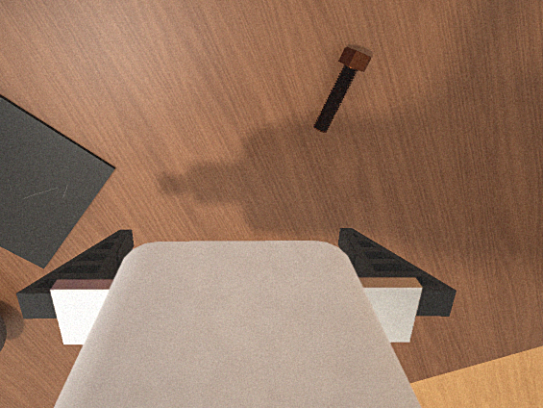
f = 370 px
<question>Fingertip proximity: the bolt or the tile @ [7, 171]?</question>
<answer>the bolt</answer>
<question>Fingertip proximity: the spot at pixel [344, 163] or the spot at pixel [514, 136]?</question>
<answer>the spot at pixel [344, 163]</answer>
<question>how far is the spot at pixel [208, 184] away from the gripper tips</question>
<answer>5.6 cm</answer>
